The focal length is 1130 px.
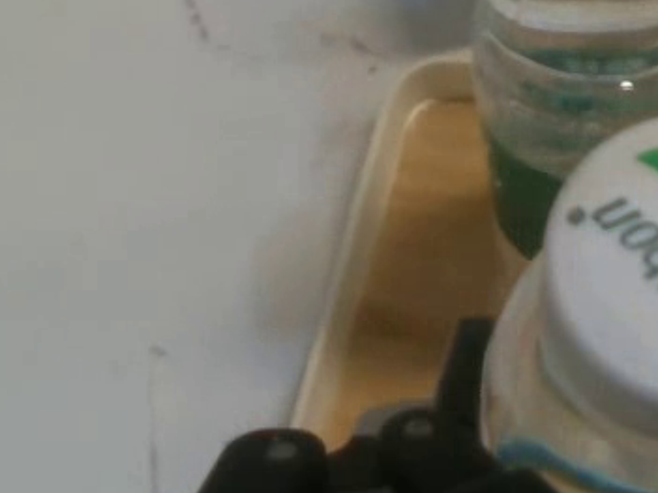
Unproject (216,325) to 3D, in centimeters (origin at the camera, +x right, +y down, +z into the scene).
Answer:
(-3.8, 2.7, 39.7)

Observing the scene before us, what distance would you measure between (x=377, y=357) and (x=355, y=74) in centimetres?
11.6

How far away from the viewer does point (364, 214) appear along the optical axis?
39.4 centimetres

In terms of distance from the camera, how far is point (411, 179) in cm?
40.3

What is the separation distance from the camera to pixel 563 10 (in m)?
0.243

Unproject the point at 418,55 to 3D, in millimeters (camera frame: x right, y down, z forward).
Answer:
(34, -73, 428)

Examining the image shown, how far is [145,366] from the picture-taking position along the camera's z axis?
15.57 inches

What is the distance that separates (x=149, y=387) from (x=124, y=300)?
0.112 ft

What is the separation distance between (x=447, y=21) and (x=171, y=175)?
0.120 m

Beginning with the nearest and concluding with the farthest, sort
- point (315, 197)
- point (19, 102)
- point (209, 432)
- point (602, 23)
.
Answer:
point (602, 23)
point (209, 432)
point (315, 197)
point (19, 102)

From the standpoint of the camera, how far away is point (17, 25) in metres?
0.473

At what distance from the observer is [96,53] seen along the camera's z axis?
1.507 feet

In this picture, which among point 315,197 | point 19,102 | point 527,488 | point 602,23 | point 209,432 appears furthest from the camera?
point 19,102

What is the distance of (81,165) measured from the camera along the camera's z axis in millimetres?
437

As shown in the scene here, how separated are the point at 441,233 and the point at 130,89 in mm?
141

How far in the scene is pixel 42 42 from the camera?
46.7 cm

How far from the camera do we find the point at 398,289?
15.16 inches

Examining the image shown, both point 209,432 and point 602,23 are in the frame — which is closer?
point 602,23

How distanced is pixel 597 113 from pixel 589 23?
2.7 centimetres

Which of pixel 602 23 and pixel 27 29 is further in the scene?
pixel 27 29

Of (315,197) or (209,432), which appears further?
(315,197)

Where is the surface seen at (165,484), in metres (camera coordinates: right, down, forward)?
(-0.051, 0.076, 0.376)

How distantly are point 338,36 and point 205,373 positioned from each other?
141 mm
